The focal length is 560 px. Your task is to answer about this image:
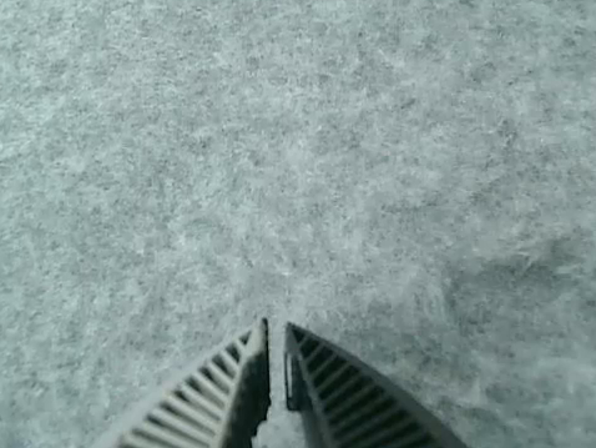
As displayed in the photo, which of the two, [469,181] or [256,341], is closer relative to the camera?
[256,341]

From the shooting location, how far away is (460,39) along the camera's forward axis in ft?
0.729

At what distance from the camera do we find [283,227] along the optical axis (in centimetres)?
19.6

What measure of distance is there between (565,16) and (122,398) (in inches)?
8.49

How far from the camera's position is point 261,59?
0.759ft

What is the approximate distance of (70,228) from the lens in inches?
8.24

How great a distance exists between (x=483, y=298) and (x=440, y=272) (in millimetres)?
16

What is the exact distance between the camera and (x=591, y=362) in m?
0.164

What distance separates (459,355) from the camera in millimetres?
168

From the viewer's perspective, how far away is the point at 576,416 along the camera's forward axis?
0.516ft

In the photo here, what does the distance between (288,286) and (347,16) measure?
119 mm

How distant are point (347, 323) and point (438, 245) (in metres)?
0.040

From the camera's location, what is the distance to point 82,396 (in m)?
0.182

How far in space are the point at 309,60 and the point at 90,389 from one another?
0.145m

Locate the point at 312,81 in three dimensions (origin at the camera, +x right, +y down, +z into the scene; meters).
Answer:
(0.006, -0.056, 0.223)

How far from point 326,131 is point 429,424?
13.7cm

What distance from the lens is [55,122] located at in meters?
0.233

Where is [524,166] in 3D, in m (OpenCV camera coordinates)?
(0.080, -0.020, 0.195)

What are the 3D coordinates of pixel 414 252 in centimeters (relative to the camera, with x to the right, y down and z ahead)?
(3.9, 1.0, 18.5)
